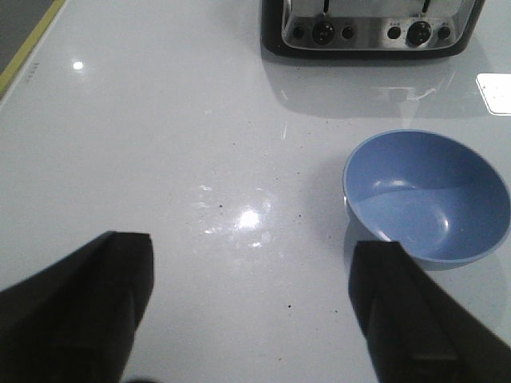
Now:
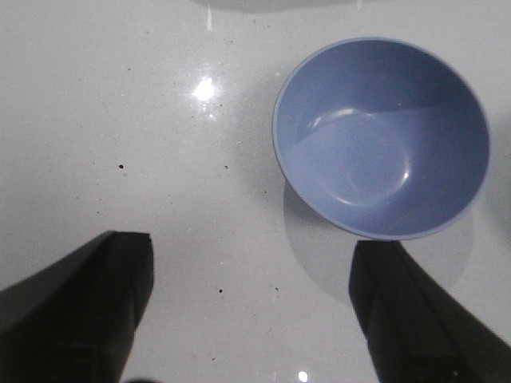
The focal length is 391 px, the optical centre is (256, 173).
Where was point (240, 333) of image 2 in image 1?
[303, 343]
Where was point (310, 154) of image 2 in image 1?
[367, 213]
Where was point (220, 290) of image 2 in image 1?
[289, 306]
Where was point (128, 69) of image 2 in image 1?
[233, 144]
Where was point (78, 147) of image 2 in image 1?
[191, 190]
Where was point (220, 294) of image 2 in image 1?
[289, 309]
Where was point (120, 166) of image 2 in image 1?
[219, 206]
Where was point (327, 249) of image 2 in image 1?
hidden
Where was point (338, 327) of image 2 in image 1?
hidden
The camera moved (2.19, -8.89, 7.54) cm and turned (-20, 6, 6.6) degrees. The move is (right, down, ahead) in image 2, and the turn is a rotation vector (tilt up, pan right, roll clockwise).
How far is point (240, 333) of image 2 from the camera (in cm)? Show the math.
Same point in image 1: (303, 343)
Lens distortion: small
With the camera's turn undone = (303, 343) rotated by (20, -6, -6.6) degrees = (269, 193)
Disparity in y = 193 - 333 = -140 px
Pixels from centre = 193 - 173 = 20 px
Depth = (focal length · move down - pixels from centre · move ahead) / disparity = (391 · (-8.89) - 20 · 7.54) / (-140) = (-3475.99 - 150.8) / (-140) = -3626.79 / (-140) = 25.9 cm
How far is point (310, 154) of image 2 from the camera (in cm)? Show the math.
Same point in image 1: (367, 213)
Lens distortion: small
With the camera's turn undone = (367, 213) rotated by (20, -6, -6.6) degrees = (322, 64)
Disparity in y = 64 - 154 = -90 px
Pixels from centre = 64 - 173 = -109 px
Depth = (focal length · move down - pixels from centre · move ahead) / disparity = (391 · (-8.89) - (-109) · 7.54) / (-90) = (-3475.99 - (-821.86)) / (-90) = -2654.13 / (-90) = 29.5 cm
